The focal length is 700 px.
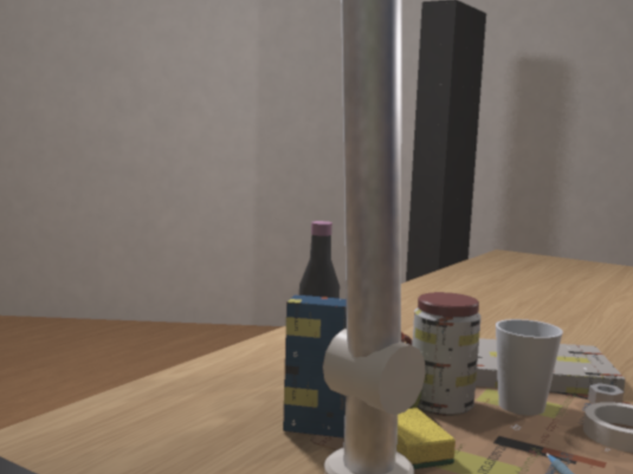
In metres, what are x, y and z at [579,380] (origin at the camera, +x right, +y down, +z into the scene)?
(0.377, 0.206, 0.997)

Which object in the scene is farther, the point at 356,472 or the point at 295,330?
the point at 295,330

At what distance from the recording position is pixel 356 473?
2.214ft

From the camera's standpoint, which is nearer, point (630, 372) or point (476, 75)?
point (630, 372)

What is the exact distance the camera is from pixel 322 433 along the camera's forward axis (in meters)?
0.83

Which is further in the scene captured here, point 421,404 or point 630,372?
point 630,372

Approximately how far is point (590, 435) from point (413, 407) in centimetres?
21.7

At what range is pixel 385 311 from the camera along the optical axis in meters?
0.64

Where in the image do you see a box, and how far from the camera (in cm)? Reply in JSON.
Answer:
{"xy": [305, 367], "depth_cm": 82.2}

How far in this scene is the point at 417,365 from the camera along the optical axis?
668mm

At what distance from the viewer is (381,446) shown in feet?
2.19

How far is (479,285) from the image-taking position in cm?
171.2

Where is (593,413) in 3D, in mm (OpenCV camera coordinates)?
(346, 221, 867)

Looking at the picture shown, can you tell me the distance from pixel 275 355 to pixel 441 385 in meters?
0.33

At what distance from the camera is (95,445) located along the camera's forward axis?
792mm

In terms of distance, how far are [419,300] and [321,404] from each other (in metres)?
0.19

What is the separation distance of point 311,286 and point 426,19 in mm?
1737

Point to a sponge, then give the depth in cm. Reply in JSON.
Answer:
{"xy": [424, 441], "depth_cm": 75.7}

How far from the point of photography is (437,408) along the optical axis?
897 mm
